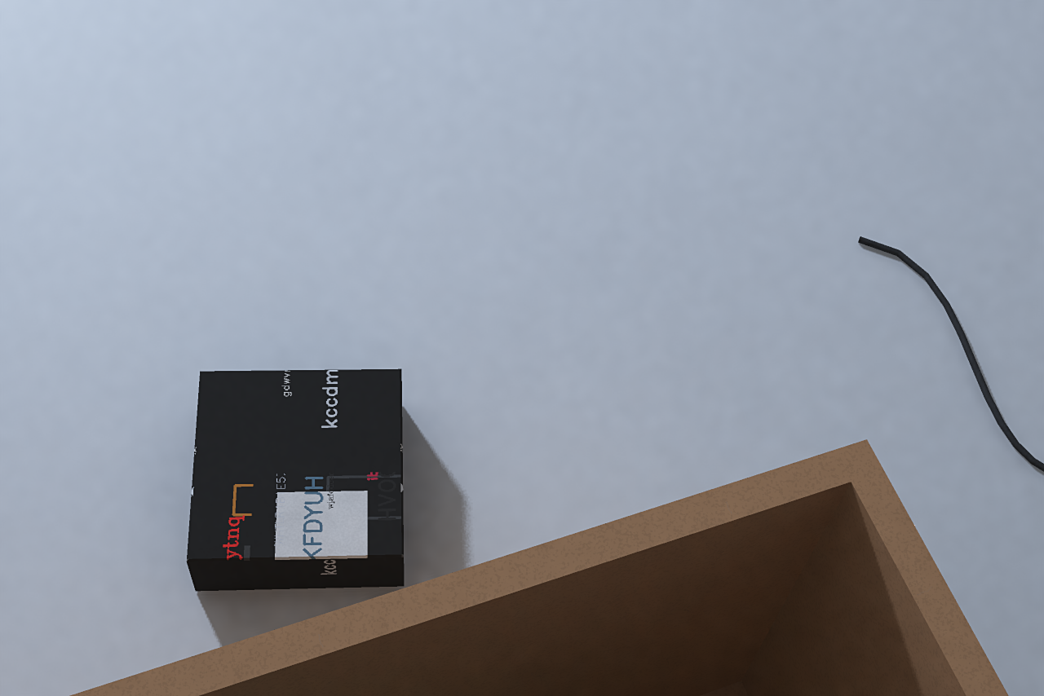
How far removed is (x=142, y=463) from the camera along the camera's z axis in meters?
0.607

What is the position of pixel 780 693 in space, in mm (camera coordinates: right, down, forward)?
(92, 122, 534)

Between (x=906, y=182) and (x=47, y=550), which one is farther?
(x=906, y=182)

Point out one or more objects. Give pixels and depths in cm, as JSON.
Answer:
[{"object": "box", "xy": [298, 480], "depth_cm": 57.5}]

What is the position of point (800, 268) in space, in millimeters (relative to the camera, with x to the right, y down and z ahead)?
(125, -36, 679)

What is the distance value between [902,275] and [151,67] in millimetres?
364

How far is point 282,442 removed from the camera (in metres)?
0.583

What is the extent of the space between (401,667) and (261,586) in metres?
0.169

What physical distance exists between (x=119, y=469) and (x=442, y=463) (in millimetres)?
129

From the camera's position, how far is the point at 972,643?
1.334ft

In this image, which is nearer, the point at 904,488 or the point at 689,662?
the point at 689,662

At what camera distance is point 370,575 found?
1.887ft

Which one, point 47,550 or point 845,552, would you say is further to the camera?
point 47,550

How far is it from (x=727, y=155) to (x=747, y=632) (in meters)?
0.269

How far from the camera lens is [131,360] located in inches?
24.88

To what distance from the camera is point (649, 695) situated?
0.542 m

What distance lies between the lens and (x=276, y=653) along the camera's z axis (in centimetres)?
39.3

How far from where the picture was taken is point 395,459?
0.583 meters
